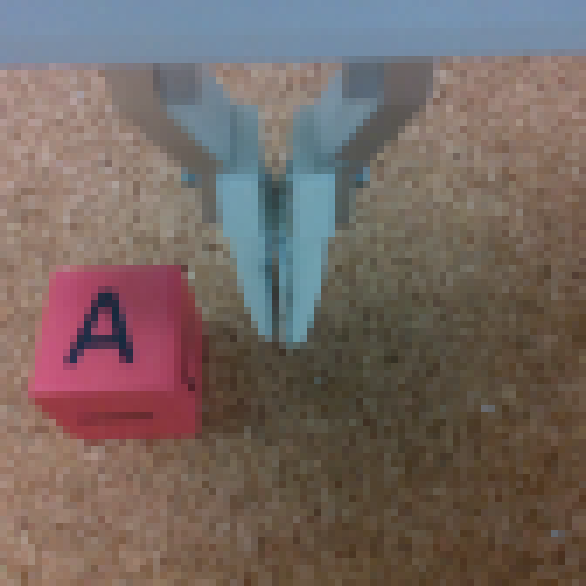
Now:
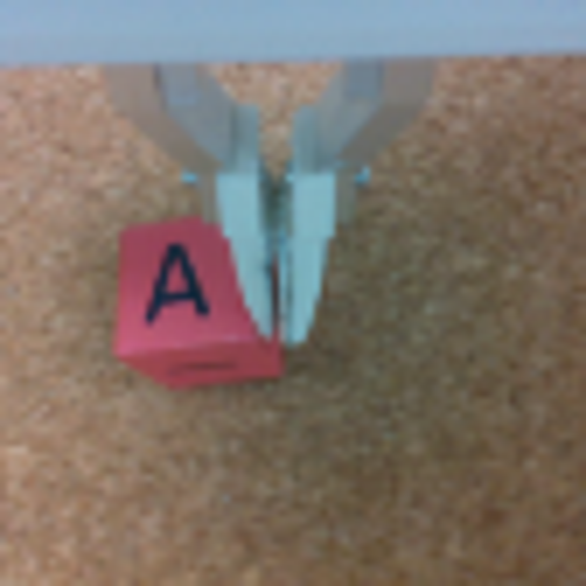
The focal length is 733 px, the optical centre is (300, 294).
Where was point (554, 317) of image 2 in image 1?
out of view
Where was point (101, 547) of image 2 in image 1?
out of view
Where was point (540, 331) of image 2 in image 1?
out of view
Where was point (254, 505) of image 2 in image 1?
out of view
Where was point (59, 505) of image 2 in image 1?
out of view
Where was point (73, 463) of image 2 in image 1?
out of view
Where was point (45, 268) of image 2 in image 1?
out of view
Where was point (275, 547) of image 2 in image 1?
out of view
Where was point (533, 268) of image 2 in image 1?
out of view
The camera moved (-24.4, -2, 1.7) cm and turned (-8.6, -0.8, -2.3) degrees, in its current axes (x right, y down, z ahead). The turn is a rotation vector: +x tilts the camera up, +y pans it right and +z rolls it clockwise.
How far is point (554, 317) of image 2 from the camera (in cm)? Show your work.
In image 1: out of view, so can't triangulate
Depth ≈ 20.9 cm
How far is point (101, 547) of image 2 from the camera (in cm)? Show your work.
In image 1: out of view, so can't triangulate
Depth ≈ 19.7 cm
